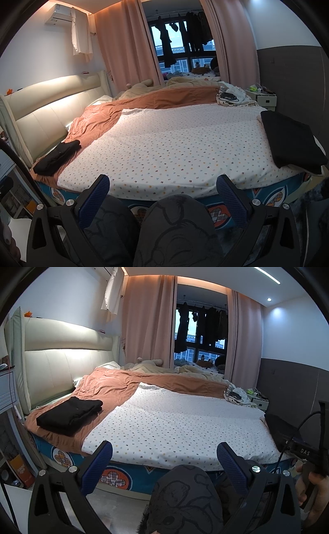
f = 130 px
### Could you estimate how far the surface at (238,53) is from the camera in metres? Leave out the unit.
1.21

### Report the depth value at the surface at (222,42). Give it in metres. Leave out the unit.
1.16

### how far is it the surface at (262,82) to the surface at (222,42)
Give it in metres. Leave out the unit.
0.83

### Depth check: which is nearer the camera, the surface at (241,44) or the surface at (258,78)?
surface at (241,44)

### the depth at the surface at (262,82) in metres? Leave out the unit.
1.35

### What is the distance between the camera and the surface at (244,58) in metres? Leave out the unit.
1.22

